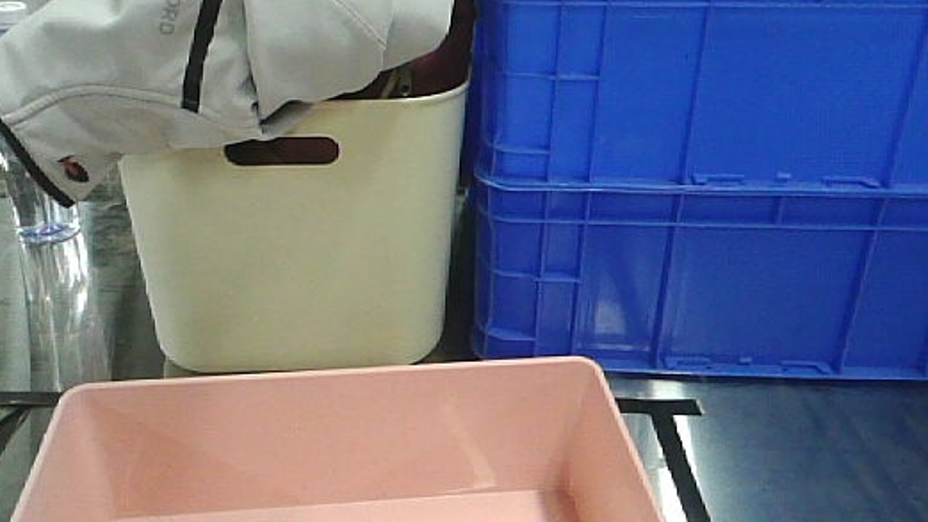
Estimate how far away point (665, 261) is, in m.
0.643
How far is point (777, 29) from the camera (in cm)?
57.2
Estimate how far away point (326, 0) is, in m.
0.475
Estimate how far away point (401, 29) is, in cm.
50.7
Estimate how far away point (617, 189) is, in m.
0.611
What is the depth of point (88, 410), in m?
0.525
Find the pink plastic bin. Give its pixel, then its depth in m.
(515, 490), 0.574 m
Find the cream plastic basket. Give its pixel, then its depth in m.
(325, 239), 0.626 m
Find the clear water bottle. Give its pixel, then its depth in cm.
(47, 220), 87.0 cm
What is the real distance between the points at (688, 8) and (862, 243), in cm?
22.4
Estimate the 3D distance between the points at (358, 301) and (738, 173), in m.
0.286
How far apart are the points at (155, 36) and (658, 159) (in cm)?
34.3
